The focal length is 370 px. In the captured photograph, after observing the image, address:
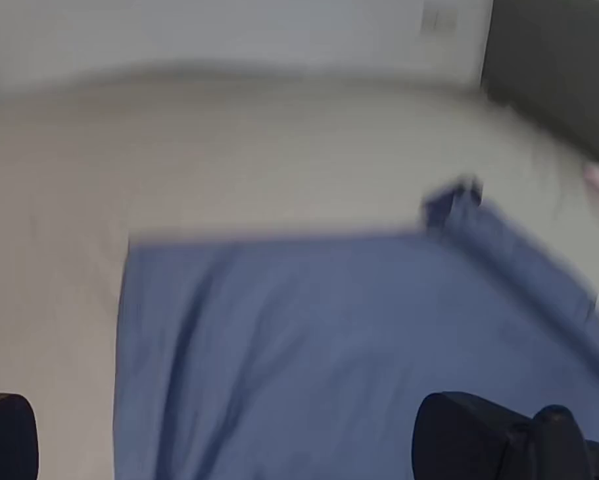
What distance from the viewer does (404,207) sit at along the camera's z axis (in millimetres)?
647

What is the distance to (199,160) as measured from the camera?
0.702 metres

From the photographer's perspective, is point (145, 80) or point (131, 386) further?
point (145, 80)

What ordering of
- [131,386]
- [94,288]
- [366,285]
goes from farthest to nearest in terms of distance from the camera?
[366,285]
[94,288]
[131,386]

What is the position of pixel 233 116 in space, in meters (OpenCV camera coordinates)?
(-0.160, -0.312, 0.901)

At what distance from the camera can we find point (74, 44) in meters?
1.029

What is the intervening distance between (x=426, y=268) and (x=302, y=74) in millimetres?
1017

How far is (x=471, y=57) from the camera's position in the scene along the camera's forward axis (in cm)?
142.5

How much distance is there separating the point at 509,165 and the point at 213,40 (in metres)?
1.026

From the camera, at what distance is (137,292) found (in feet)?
1.394

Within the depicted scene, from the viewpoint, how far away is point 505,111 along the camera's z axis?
1291mm

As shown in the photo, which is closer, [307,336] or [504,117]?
[307,336]

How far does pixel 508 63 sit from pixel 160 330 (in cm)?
157.2

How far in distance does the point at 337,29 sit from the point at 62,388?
54.42 inches

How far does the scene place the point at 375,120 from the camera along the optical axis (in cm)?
97.9

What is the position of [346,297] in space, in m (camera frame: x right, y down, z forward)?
(0.060, 0.072, 0.464)

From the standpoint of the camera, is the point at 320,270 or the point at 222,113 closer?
the point at 320,270

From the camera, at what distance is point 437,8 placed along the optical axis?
1.271m

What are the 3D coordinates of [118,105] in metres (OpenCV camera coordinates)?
(-0.506, -0.386, 0.930)

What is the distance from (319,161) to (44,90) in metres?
1.061

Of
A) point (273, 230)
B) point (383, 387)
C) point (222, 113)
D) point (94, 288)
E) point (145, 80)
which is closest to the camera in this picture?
point (383, 387)

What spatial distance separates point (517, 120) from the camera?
121.9cm

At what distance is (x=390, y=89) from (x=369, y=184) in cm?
74.0
